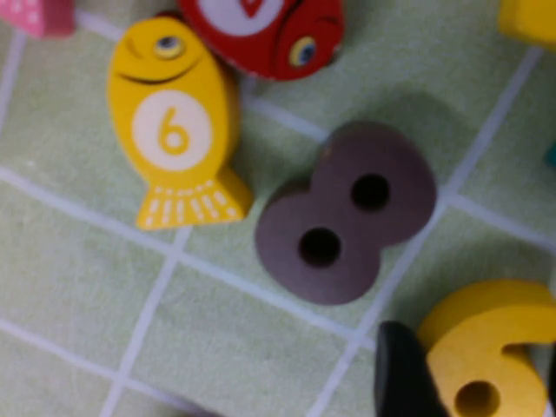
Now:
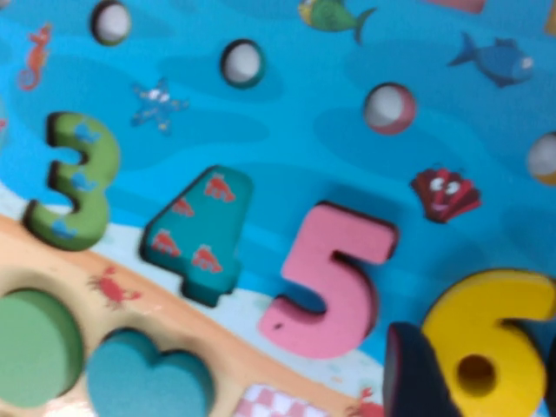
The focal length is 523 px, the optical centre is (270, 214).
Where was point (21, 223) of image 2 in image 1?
out of view
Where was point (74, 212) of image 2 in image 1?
out of view
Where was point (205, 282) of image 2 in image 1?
out of view
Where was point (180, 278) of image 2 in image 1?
out of view
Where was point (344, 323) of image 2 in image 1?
out of view
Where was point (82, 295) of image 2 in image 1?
out of view
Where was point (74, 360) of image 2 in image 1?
out of view
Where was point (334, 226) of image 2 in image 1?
out of view
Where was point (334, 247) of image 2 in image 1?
out of view
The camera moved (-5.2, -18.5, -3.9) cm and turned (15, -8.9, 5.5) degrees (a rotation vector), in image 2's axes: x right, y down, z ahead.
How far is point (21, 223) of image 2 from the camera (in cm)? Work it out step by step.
In image 1: out of view, so can't triangulate
Estimated depth ~ 15.9 cm
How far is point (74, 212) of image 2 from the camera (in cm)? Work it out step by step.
In image 1: out of view, so can't triangulate
Estimated depth ~ 15.6 cm
